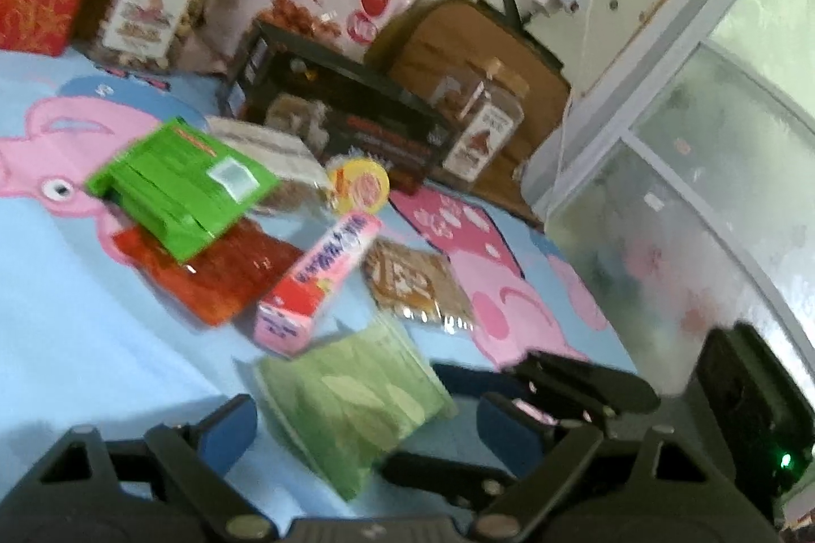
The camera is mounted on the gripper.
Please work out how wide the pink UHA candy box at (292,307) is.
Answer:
Roughly 2.4 centimeters.
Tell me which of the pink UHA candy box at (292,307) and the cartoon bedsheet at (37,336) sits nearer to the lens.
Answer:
The closer one is the cartoon bedsheet.
